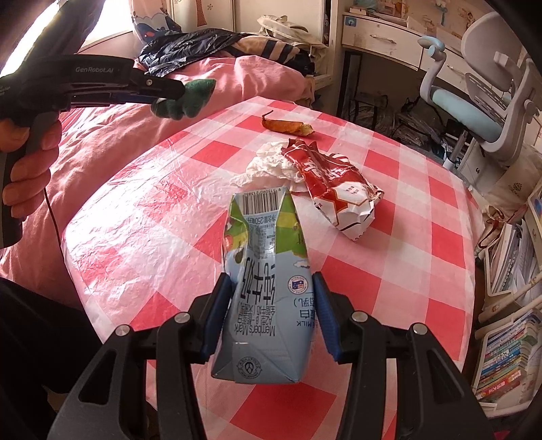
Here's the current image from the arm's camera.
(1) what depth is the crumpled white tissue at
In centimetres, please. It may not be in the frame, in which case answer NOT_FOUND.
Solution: roughly 22.8 cm
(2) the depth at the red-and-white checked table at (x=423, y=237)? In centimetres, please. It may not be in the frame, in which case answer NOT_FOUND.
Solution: roughly 19.1 cm
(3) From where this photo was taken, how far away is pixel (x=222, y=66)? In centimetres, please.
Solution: roughly 45.9 cm
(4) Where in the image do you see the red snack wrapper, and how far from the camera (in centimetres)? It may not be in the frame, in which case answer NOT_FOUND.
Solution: (x=335, y=183), 20.0 cm
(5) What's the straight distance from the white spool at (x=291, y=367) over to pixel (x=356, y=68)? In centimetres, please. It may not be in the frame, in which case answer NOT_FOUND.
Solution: NOT_FOUND
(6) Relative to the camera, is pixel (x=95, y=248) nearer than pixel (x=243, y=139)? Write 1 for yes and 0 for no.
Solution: 1
